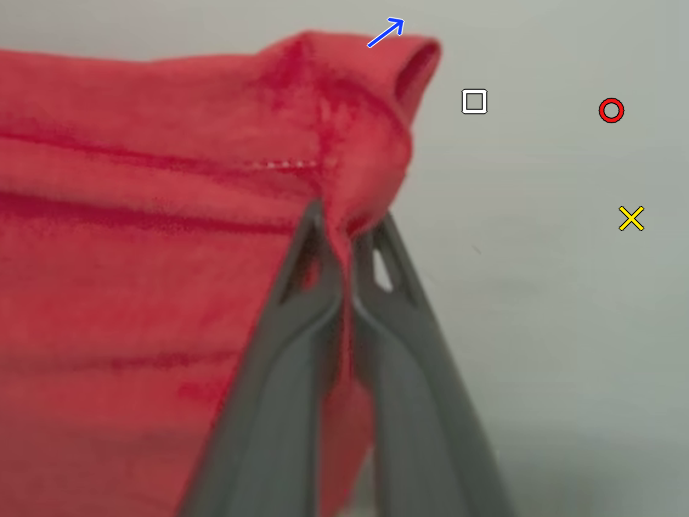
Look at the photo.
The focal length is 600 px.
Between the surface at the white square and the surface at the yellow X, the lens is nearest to the surface at the white square.
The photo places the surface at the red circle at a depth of 10.7 inches.
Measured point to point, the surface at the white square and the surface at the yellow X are 4.5 inches apart.
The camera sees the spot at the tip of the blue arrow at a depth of 9.5 inches.
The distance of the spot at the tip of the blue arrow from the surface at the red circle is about 4.3 inches.
